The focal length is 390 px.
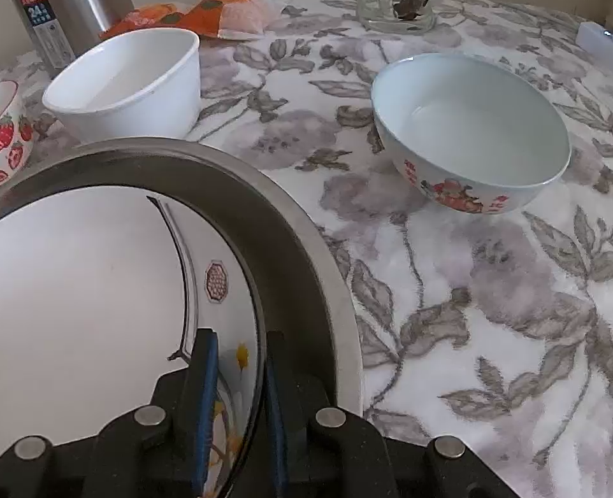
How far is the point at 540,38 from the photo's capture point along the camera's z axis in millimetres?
343

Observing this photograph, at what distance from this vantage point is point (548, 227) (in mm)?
204

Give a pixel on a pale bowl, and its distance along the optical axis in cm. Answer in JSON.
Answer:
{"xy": [469, 126], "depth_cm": 22.0}

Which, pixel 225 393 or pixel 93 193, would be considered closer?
pixel 225 393

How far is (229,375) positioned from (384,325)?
85mm

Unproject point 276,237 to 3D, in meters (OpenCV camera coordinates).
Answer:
(-0.010, -0.004, 0.136)

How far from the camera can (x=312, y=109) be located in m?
0.273

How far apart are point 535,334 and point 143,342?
7.21 inches

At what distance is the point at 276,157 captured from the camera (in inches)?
9.72

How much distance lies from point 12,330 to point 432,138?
0.252 meters

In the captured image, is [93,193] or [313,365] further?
[93,193]

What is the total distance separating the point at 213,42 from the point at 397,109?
232 millimetres

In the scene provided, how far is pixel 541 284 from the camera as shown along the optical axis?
0.604 ft

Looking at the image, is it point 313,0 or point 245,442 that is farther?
point 313,0

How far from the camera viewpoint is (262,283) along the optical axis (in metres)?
0.130

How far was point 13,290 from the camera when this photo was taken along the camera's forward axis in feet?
0.497

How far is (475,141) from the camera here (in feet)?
0.712

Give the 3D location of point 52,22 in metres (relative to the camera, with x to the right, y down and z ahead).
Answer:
(-0.248, -0.236, 0.288)
